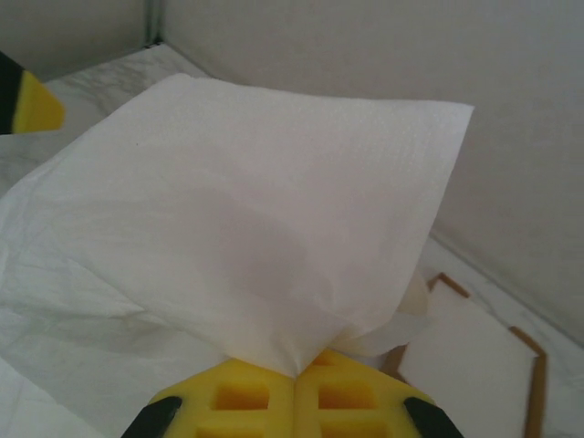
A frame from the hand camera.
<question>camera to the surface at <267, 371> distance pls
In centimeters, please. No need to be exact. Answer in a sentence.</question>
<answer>From the lens, the surface at <267, 371> is about 7 cm away.</answer>
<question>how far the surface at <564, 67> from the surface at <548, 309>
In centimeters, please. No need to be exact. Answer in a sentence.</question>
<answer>The surface at <564, 67> and the surface at <548, 309> are 46 cm apart.</answer>
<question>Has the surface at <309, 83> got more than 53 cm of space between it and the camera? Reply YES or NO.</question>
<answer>YES.</answer>
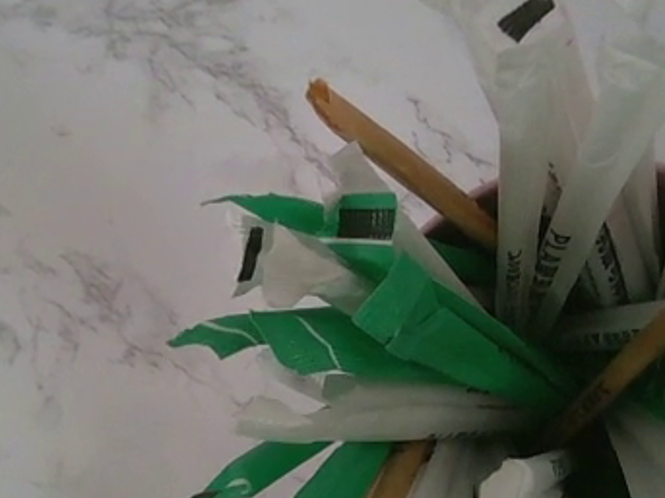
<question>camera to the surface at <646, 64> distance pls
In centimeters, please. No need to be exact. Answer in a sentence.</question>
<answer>From the lens, the surface at <646, 64> is about 13 cm away.</answer>
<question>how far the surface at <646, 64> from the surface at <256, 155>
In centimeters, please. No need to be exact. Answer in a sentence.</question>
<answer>The surface at <646, 64> and the surface at <256, 155> are 26 cm apart.</answer>
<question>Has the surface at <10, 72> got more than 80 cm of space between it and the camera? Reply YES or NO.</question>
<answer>NO.</answer>
